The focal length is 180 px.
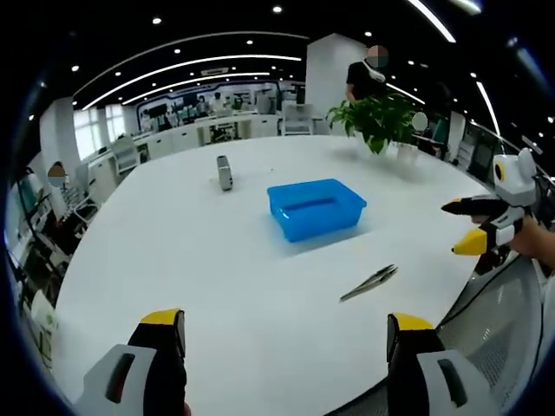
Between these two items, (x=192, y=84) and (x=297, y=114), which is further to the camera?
(x=192, y=84)

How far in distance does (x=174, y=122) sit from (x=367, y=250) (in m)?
5.726

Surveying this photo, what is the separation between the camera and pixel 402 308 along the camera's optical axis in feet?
0.682

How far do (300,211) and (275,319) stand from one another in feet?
0.775

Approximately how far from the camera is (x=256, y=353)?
17.0 centimetres

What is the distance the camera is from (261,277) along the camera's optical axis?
0.256 metres

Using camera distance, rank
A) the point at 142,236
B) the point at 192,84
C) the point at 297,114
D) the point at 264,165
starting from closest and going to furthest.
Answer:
1. the point at 142,236
2. the point at 264,165
3. the point at 297,114
4. the point at 192,84

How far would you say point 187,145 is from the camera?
2.101m

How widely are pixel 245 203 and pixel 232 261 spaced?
0.570 ft

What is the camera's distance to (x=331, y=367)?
155 mm

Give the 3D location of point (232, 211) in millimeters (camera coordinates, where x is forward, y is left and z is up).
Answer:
(387, 119, 29)

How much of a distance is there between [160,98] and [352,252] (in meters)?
6.257

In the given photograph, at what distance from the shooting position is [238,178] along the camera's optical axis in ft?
1.737

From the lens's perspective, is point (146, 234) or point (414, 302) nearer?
point (414, 302)

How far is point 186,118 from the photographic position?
399.2 cm

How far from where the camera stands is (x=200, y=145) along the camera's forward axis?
2357mm

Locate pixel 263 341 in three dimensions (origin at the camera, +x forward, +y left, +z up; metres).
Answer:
(0.182, 0.028, -0.137)

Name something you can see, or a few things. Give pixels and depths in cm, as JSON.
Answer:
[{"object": "tweezers", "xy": [368, 283], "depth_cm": 24.6}, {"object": "blue container", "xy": [314, 208], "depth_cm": 39.7}]
